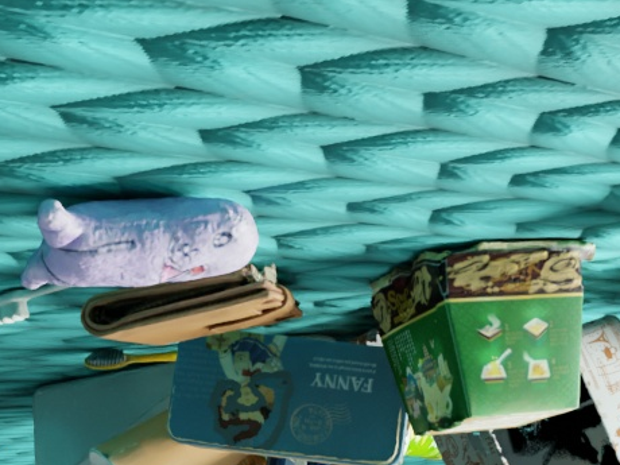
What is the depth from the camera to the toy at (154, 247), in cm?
56.3
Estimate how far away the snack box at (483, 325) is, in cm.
78.3
